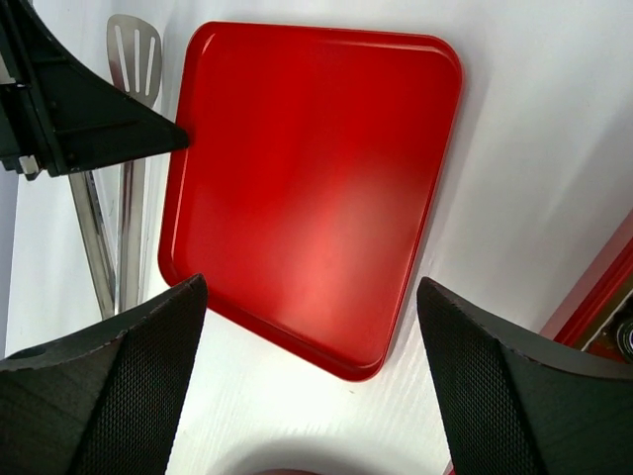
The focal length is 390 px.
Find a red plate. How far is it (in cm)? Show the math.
Location: (302, 185)
Edges: (256, 333), (334, 30)
Span in the image = √((334 - 256)² + (333 - 30)²) = 313 px
Physical span ≈ 19.6 cm
Depth = focal length · physical span / span in the image = 390 · 19.6 / 313 = 24.4 cm
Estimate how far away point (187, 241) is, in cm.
29.8
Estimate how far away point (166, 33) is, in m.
0.301
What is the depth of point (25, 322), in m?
0.513
